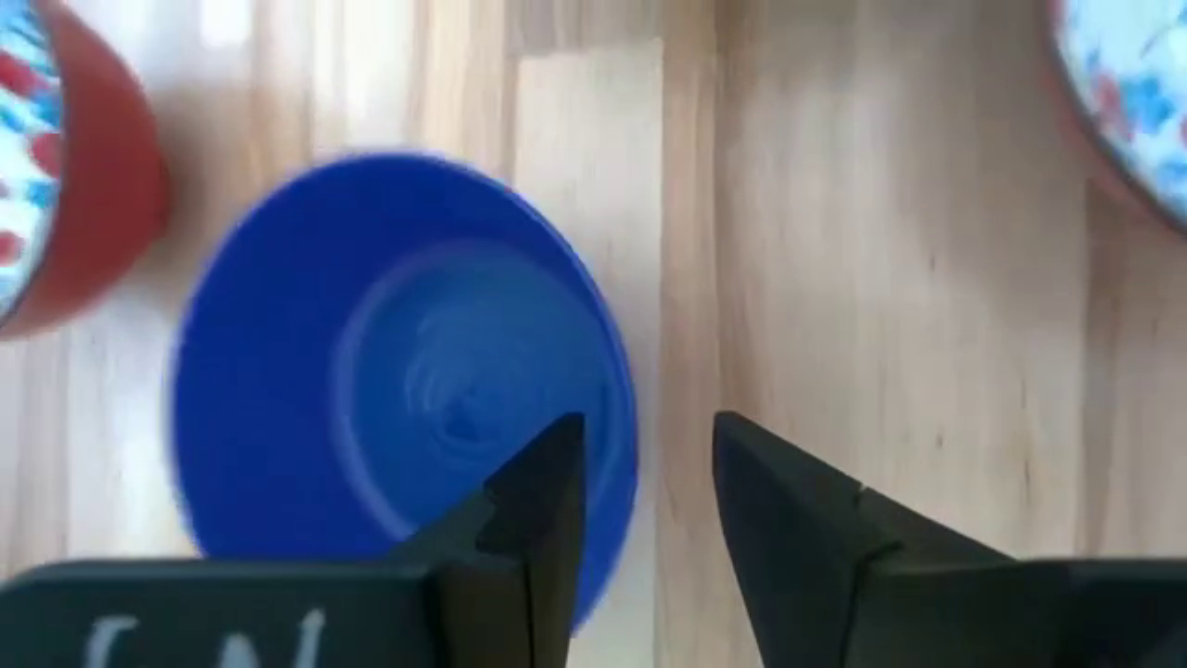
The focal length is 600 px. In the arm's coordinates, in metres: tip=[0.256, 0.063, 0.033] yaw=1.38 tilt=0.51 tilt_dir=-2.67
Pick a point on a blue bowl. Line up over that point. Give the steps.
Blue bowl: at (401, 334)
Spot straight below the gripper: (699, 422)
Gap right in the picture ≈ -0.085 m
Gap up in the picture ≈ 0.024 m
Picture right, in the arm's axes = (cos(yaw), sin(yaw)) = (cos(1.38), sin(1.38)) = (0.190, 0.982)
Picture up, in the arm's axes = (-sin(yaw), cos(yaw)) = (-0.982, 0.190)
Move = gap right × picture right + gap up × picture up = -0.085 × (0.190, 0.982) + 0.024 × (-0.982, 0.190) = (-0.040, -0.079) m
Target = tip + move = (0.256, 0.063) + (-0.040, -0.079) = (0.216, -0.016) m
Distance to move = √((-0.040)² + (-0.079)²) = 0.089 m
Lined up before the move (within 0.02 m)? 0.089 ≥ 0.02, so no
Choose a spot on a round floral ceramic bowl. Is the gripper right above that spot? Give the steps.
Round floral ceramic bowl: at (1119, 36)
Spot straight below the gripper: (699, 422)
Gap right in the picture ≈ 0.085 m
Gap up in the picture ≈ 0.077 m
Picture right, in the arm's axes = (cos(yaw), sin(yaw)) = (cos(1.38), sin(1.38)) = (0.190, 0.982)
Picture up, in the arm's axes = (-sin(yaw), cos(yaw)) = (-0.982, 0.190)
Move = gap right × picture right + gap up × picture up = 0.085 × (0.190, 0.982) + 0.077 × (-0.982, 0.190) = (-0.059, 0.098) m
Target = tip + move = (0.256, 0.063) + (-0.059, 0.098) = (0.197, 0.161) m
Distance to move = √((-0.059)² + 0.098²) = 0.114 m
Lined up (within 0.02 m)? 0.114 ≥ 0.02, so no
